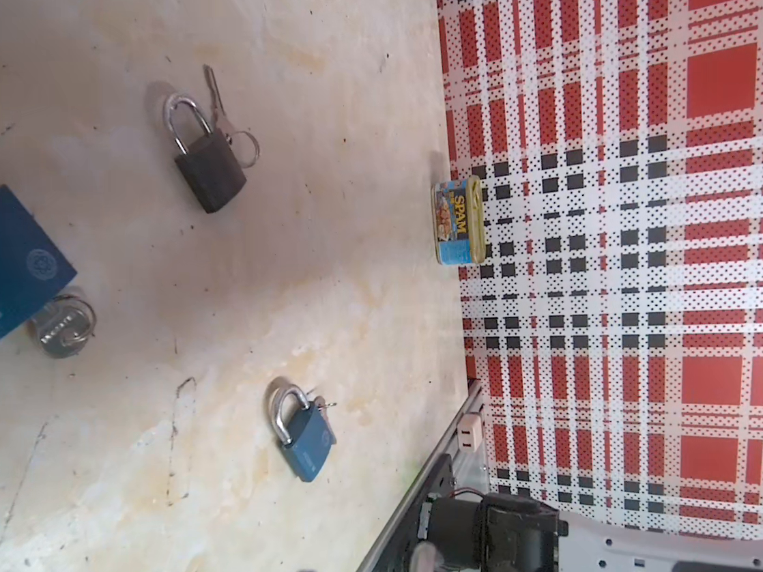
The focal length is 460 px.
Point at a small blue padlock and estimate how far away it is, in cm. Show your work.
Position in the image: (307, 448)
Endpoints: (283, 377), (321, 469)
Span in pixels = √((321 − 283)² + (469 − 377)²) = 100 px
Actual span ≈ 6.5 cm
Depth = focal length × actual span ÷ span in pixels = 460 × 6.5 ÷ 100 = 29.9 cm
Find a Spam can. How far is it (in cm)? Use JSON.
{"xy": [457, 220], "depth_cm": 56.1}
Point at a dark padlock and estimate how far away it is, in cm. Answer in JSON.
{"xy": [212, 170], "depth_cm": 23.3}
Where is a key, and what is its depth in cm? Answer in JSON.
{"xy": [63, 330], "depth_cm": 17.0}
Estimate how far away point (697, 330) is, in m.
0.640
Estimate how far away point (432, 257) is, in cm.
56.5
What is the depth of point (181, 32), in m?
0.230
